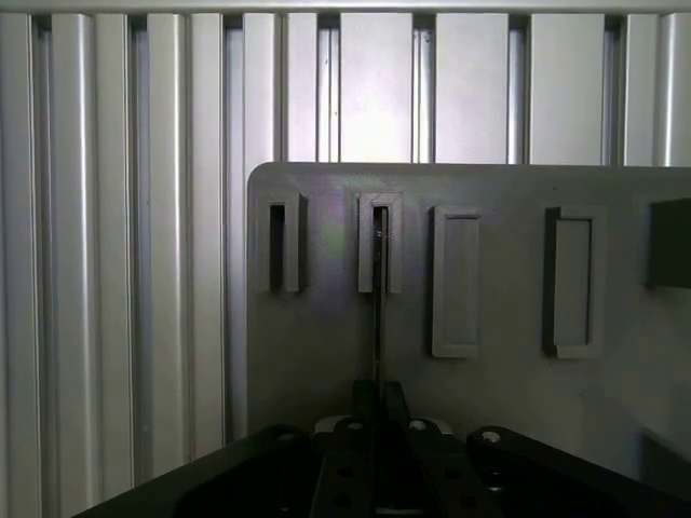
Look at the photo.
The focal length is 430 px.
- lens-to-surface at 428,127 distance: 7 in
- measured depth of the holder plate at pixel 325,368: 7 in
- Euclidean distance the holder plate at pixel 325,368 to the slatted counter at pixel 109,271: 4 in
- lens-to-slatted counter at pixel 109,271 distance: 7 in
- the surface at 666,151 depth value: 7 in
